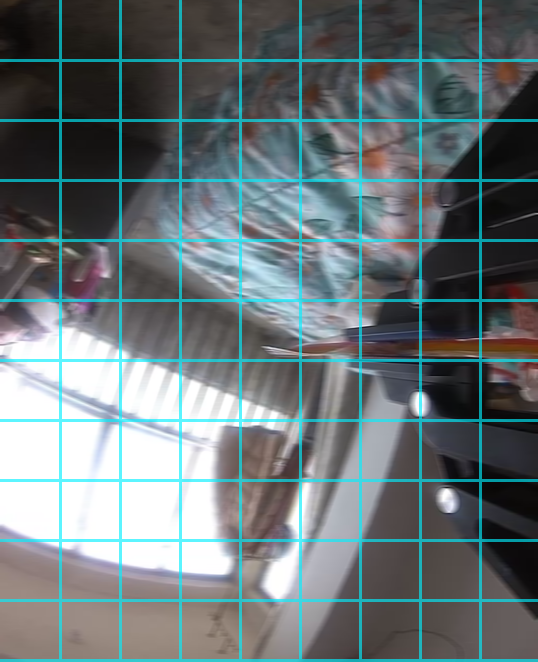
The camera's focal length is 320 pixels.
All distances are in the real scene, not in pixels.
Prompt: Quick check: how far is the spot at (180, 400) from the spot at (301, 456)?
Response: The distance is about 3.2 feet.

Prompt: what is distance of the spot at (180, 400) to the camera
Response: 7.4 feet, roughly.

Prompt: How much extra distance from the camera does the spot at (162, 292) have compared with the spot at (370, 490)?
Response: 3.1 feet.

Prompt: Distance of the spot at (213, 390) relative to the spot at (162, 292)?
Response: 2.8 feet or so.

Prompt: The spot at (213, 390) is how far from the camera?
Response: Depth: 7.9 feet.

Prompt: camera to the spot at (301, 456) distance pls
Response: It's about 6.5 feet away.

